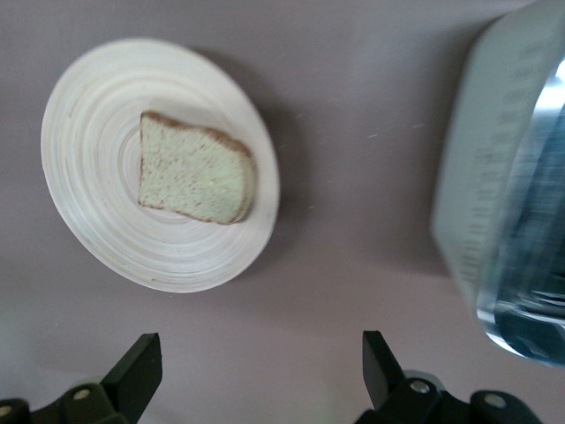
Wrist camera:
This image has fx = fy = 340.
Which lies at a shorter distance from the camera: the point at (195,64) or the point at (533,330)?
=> the point at (533,330)
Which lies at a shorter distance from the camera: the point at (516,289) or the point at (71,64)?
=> the point at (516,289)
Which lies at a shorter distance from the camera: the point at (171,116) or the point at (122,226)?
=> the point at (171,116)
